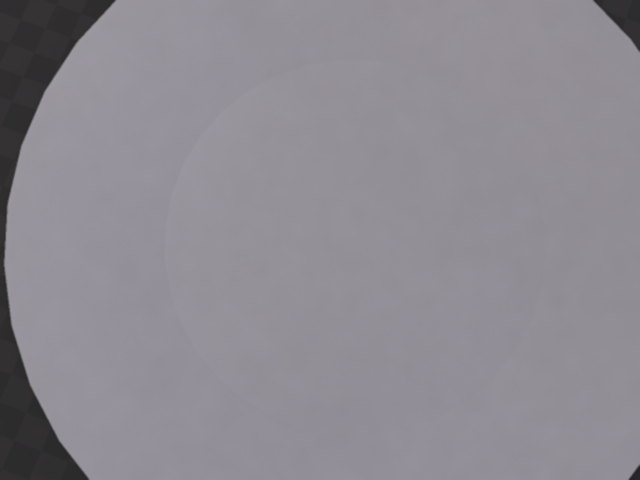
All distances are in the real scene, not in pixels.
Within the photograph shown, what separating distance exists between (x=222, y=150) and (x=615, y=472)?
0.514 feet

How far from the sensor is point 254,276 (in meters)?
0.277

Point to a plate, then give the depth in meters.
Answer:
(336, 242), 0.279 meters

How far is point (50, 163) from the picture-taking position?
0.885 feet

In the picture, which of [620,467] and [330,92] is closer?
[620,467]

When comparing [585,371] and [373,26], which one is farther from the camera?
[373,26]

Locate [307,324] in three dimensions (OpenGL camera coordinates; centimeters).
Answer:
(-0.4, -2.7, -27.4)

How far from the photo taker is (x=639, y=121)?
27.4cm

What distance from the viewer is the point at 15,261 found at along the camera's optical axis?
0.861 feet

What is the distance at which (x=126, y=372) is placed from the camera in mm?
264

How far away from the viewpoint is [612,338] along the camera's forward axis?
0.872 feet

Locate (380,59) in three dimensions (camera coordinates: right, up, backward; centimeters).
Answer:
(2.0, 6.0, -29.0)

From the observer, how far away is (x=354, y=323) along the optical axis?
274 mm

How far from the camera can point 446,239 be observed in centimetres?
27.9

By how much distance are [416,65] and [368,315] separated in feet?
0.280

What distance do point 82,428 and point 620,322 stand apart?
16.6cm

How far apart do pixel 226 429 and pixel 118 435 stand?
0.032 metres
